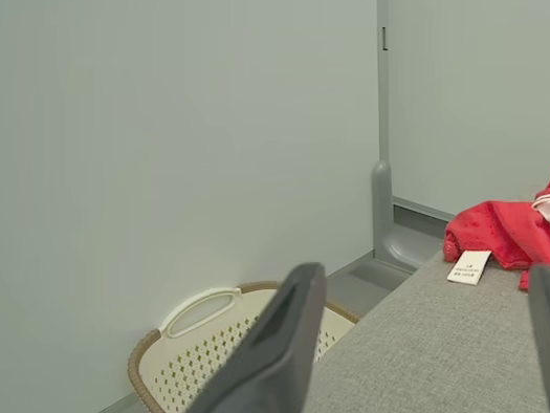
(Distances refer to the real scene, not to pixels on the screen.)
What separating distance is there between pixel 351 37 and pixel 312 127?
0.463ft

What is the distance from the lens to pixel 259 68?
66.0cm

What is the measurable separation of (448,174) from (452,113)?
0.405ft

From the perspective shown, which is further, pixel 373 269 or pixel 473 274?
pixel 373 269

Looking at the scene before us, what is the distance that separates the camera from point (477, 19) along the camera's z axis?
853 mm

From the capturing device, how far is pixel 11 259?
53.8 centimetres

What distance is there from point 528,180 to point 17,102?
765 millimetres

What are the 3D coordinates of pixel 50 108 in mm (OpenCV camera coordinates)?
(-193, -86, 527)

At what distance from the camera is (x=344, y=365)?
31.8 centimetres

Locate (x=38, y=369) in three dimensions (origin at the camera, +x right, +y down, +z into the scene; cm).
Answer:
(-23.6, 16.8, 58.0)

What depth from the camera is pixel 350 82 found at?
30.38 inches

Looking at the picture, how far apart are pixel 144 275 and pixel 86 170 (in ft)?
0.45

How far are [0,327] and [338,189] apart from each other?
18.37 inches

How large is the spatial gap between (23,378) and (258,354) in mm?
570

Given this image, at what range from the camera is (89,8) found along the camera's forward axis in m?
0.53

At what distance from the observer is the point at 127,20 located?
55.0cm

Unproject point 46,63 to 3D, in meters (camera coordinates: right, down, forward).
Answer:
(-0.191, -0.122, 0.516)

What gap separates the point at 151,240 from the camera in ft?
2.05

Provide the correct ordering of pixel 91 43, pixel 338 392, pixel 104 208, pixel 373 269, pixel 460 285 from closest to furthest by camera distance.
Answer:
pixel 338 392, pixel 460 285, pixel 91 43, pixel 104 208, pixel 373 269

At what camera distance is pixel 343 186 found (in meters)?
0.82

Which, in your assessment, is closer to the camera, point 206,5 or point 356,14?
point 206,5

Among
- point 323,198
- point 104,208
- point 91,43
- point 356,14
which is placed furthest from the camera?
point 323,198

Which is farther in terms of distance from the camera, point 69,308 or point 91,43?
point 69,308
